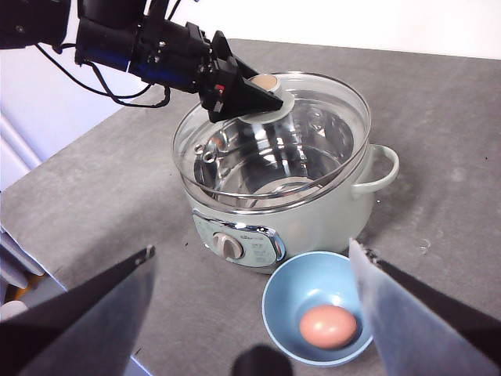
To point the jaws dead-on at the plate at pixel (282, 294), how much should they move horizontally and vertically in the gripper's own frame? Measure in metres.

The gripper should go 0.030 m to the right and 0.186 m down.

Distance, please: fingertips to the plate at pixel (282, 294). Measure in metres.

Estimated at 0.285 m.

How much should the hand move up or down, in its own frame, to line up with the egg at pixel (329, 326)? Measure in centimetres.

The gripper's vertical error to the egg at pixel (329, 326), expressed in its own frame, is 18.9 cm down.

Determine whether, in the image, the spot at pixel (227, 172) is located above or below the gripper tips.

The spot at pixel (227, 172) appears above the gripper tips in the image.

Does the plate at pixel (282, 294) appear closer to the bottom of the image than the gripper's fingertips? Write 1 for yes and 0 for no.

1.

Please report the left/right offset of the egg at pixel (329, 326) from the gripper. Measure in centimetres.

7.4 cm to the right.

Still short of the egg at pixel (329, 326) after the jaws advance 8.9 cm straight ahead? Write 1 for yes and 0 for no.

1

